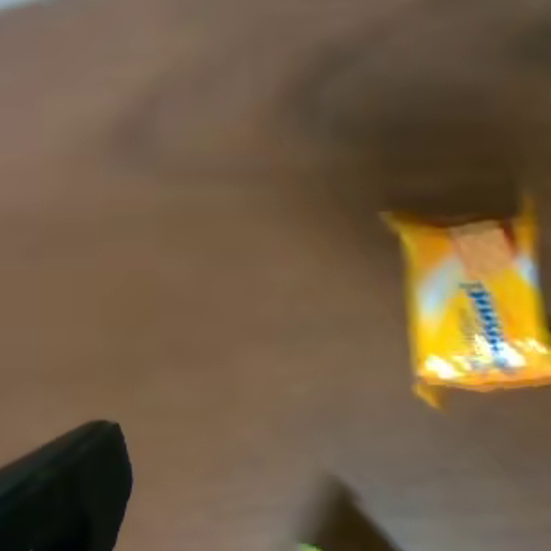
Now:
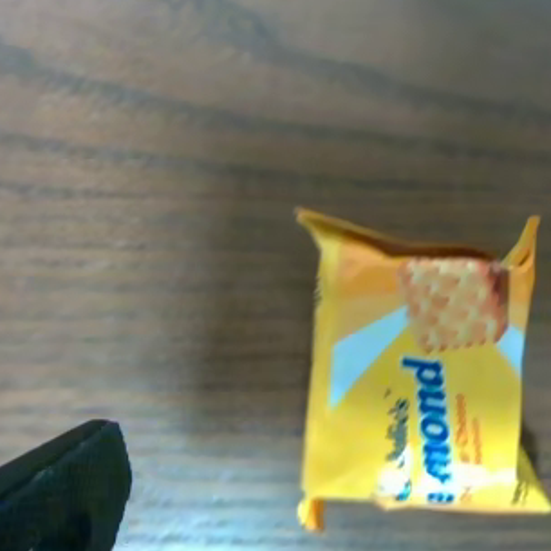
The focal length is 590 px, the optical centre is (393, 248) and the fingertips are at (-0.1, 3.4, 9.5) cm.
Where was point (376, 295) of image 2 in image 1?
[436, 253]
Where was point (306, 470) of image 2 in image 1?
[415, 365]
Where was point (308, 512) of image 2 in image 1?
[425, 392]
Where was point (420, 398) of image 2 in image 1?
[473, 305]
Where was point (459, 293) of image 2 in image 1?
[486, 241]
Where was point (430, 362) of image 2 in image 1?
[475, 283]
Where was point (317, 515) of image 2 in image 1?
[436, 397]
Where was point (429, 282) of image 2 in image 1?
[466, 238]
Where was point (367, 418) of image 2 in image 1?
[445, 323]
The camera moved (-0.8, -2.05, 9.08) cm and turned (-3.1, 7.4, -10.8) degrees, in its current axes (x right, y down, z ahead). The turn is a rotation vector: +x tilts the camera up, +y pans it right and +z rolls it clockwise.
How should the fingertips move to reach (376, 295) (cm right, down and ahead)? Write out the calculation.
Same point in image 1: (436, 253)
Lens distortion: small
With the camera's turn undone = (436, 253) rotated by (3.1, -7.4, 10.8) degrees = (361, 222)
Disparity in y = 222 - 295 = -73 px
Pixels from centre = 222 - 248 = -26 px
Depth = (focal length * move down - pixels from centre * move ahead) / disparity = (590 * (-2.05) - (-26) * 9.08) / (-73) = (-1209.5 - (-236.08)) / (-73) = -973.42 / (-73) = 13.3 cm
Right of the camera = (x - centre x) * depth / focal length = (376 - 393) * 13.3 / 590 = -0.4 cm
Down from the camera = (y - centre y) * depth / focal length = (295 - 248) * 13.3 / 590 = 1.1 cm
From the fingertips = (right, down, depth) - fingertips = (-0.4, 1.1, 13.3) - (-0.1, 3.4, 9.5) = (-0.3, -2.3, 3.8) cm
If I closed now, would that point be between the fingertips? no
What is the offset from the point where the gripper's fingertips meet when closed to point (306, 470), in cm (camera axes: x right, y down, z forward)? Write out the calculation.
Same point in image 1: (415, 365)
Lens distortion: small
With the camera's turn undone = (415, 365) rotated by (3.1, -7.4, 10.8) degrees = (320, 328)
Disparity in y = 328 - 470 = -142 px
Pixels from centre = 328 - 248 = 80 px
Depth = (focal length * move down - pixels from centre * move ahead) / disparity = (590 * (-2.05) - 80 * 9.08) / (-142) = (-1209.5 - 726.4) / (-142) = -1935.9 / (-142) = 13.6 cm
Right of the camera = (x - centre x) * depth / focal length = (306 - 393) * 13.6 / 590 = -2.0 cm
Down from the camera = (y - centre y) * depth / focal length = (470 - 248) * 13.6 / 590 = 5.1 cm
From the fingertips = (right, down, depth) - fingertips = (-2.0, 5.1, 13.6) - (-0.1, 3.4, 9.5) = (-1.9, 1.7, 4.1) cm
If I closed now, would that point be between the fingertips? no
